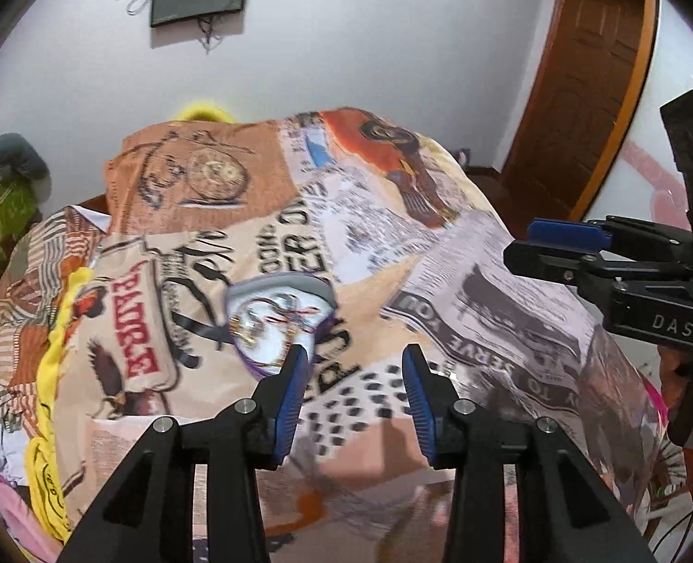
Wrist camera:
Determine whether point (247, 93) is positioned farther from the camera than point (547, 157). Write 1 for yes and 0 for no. 0
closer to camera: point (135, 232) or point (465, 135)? The closer one is point (135, 232).
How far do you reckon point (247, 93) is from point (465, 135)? Estimated: 144.9 centimetres.
